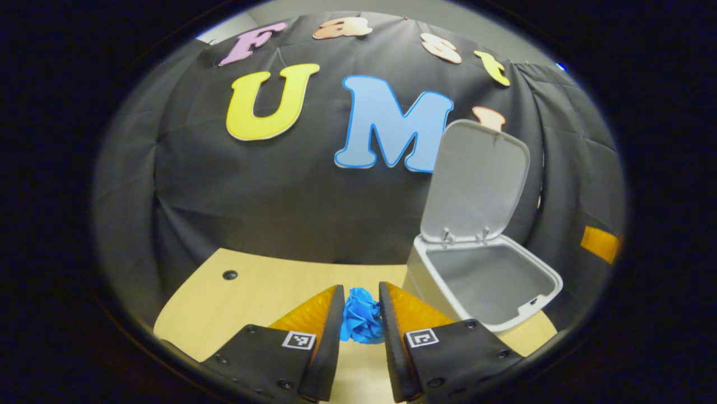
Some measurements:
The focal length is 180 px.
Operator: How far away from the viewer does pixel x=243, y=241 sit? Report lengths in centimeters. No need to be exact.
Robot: 52 centimeters
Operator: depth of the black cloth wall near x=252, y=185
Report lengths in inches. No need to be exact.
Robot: 18 inches
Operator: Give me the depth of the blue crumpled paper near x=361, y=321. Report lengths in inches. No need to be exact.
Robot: 4 inches
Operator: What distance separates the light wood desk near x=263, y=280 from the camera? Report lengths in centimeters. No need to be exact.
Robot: 45 centimeters
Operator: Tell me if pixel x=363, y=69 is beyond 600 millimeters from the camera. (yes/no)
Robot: No
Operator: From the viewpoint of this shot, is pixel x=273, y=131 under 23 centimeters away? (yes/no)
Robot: No
